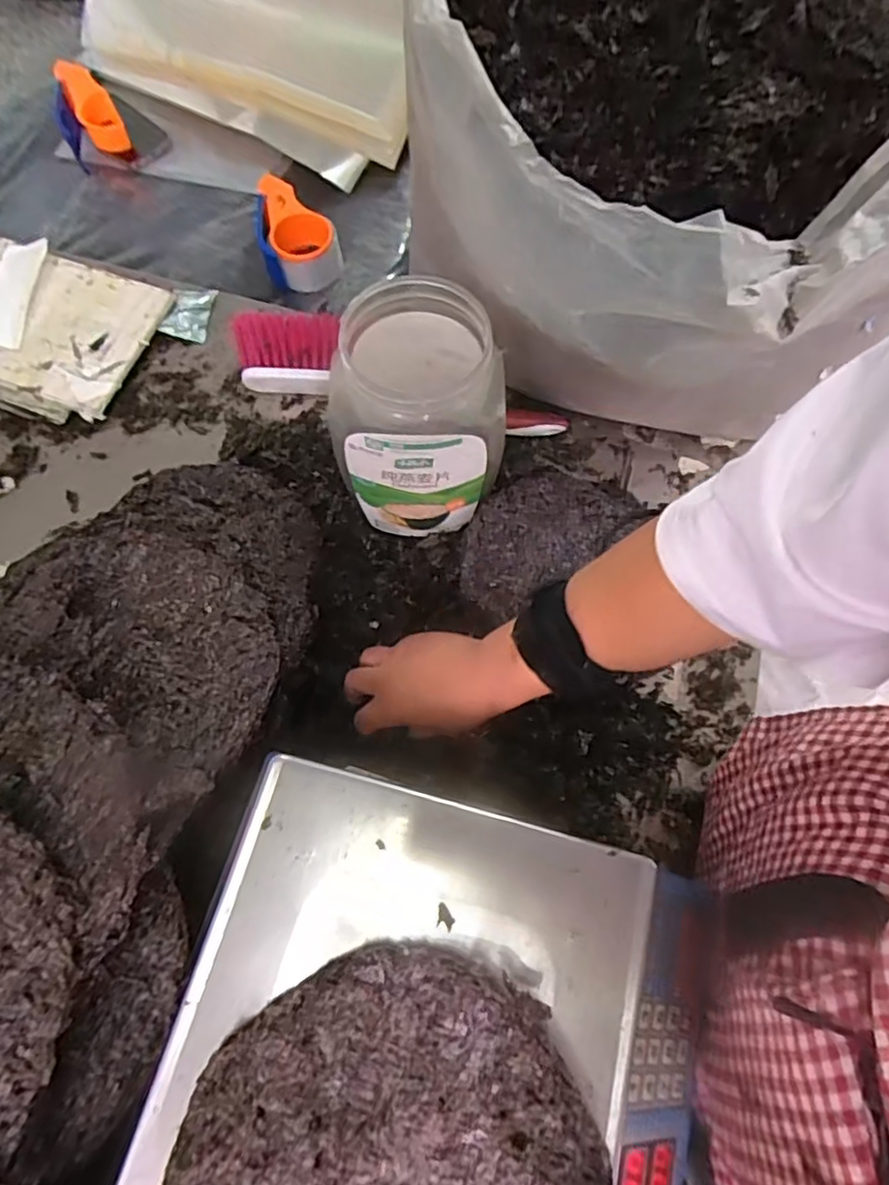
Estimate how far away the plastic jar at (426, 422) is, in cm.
54.7
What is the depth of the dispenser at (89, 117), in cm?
91.9
